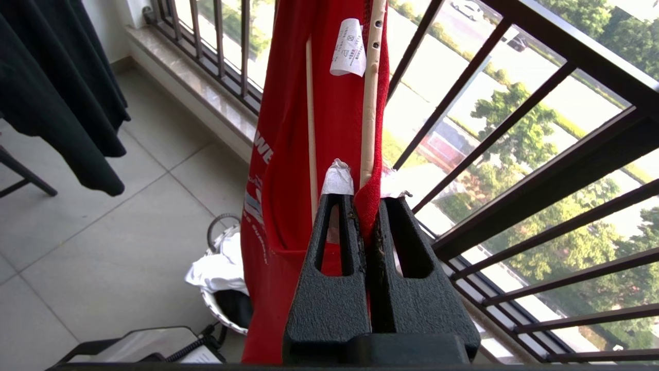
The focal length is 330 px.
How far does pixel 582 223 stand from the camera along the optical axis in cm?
69.4

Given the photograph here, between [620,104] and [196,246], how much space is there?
4.302 ft

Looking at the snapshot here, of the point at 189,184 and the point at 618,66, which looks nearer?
the point at 618,66

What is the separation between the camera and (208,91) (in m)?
1.34

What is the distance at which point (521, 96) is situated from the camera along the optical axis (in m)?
0.69

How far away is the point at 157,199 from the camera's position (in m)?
1.35

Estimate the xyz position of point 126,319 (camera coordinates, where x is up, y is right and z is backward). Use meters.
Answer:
(-0.452, -0.702, -1.132)

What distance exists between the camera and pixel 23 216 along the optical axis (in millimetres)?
1237

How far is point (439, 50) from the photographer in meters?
0.77

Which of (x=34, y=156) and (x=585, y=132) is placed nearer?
(x=585, y=132)

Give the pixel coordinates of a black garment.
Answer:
(56, 93)

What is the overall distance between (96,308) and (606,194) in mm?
1497

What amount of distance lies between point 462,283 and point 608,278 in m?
0.39

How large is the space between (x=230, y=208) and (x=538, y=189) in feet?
3.60

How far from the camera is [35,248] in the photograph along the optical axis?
119.1cm

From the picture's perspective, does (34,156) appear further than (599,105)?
Yes

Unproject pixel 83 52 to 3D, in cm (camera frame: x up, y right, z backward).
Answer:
(28.1, -51.5, -68.3)

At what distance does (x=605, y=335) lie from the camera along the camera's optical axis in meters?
0.87
